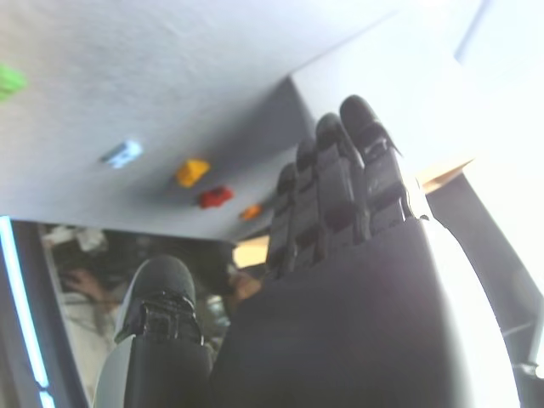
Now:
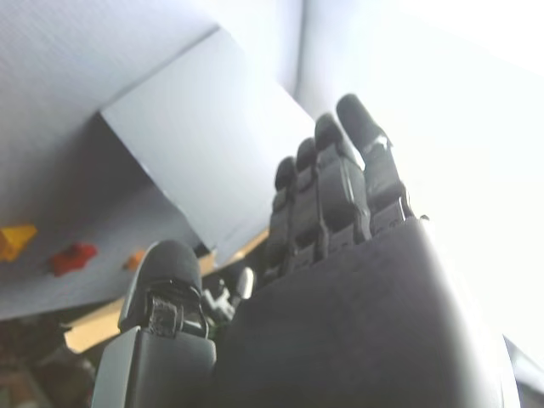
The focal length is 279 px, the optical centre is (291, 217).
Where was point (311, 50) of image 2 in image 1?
[478, 36]
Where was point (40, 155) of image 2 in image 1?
[238, 105]
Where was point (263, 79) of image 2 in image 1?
[444, 60]
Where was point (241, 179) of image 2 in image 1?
[406, 151]
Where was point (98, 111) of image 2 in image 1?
[288, 75]
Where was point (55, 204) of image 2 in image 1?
[227, 149]
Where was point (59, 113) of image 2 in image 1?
[264, 72]
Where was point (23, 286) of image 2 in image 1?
[178, 210]
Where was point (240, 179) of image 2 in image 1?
[405, 151]
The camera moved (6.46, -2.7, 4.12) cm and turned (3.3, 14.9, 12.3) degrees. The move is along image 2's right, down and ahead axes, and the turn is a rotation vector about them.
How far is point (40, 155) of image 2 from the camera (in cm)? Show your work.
Same point in image 1: (238, 105)
Lens distortion: small
Without the rotation = (238, 105) rotated by (-3.3, -14.9, -12.3) degrees = (136, 136)
Parallax in x = 136 − 40 = 96 px
Pixels from centre = 136 − 291 = -155 px
Depth = (focal length × move right − pixels from centre × move ahead) / parallax = (279 × 6.46 − (-155) × 4.12) / 96 = (1802.34 − (-638.6)) / 96 = 2440.94 / 96 = 25.4 cm
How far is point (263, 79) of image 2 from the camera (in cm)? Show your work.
Same point in image 1: (444, 60)
Lens distortion: small
Without the rotation = (444, 60) rotated by (-3.3, -14.9, -12.3) degrees = (327, 74)
Parallax in x = 327 − 263 = 64 px
Pixels from centre = 327 − 291 = 36 px
Depth = (focal length × move right − pixels from centre × move ahead) / parallax = (279 × 6.46 − 36 × 4.12) / 64 = (1802.34 − 148.32) / 64 = 1654.02 / 64 = 25.8 cm
